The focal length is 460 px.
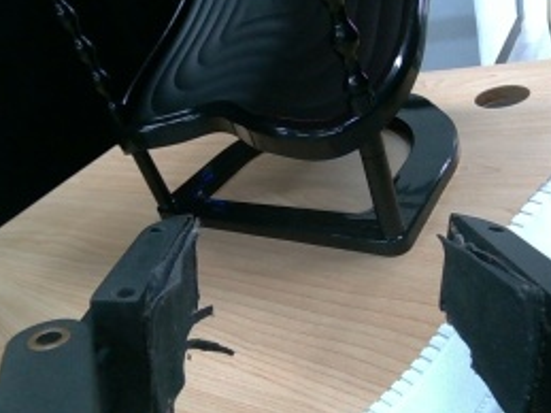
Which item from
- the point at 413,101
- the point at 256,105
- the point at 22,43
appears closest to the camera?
the point at 256,105

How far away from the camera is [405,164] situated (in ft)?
1.261

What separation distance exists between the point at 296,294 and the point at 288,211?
0.090 meters

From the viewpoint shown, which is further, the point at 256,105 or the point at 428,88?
the point at 428,88

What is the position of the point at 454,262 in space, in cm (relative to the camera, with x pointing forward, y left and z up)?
(10.2, -4.0, -1.3)

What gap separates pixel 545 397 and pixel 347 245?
26.5 centimetres

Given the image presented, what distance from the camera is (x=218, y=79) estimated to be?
37.4 centimetres

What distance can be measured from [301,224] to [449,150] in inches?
5.43

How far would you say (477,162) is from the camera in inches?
14.72

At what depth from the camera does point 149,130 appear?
1.240ft

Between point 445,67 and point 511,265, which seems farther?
point 445,67

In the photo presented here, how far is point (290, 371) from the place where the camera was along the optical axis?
0.267 metres

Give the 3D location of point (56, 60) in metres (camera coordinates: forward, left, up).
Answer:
(1.237, 0.579, 0.385)

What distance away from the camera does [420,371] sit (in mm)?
147

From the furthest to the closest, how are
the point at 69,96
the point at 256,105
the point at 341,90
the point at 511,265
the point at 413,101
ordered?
the point at 69,96 > the point at 413,101 > the point at 256,105 > the point at 341,90 > the point at 511,265

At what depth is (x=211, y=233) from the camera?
423mm

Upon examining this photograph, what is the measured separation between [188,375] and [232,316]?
0.051 m

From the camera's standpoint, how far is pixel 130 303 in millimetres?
70

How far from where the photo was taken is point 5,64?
1131mm

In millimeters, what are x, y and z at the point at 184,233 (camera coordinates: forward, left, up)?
(97, 19, -6)

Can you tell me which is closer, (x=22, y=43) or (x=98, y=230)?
(x=98, y=230)

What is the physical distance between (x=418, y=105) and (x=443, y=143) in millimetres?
87

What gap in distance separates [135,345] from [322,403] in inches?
7.72
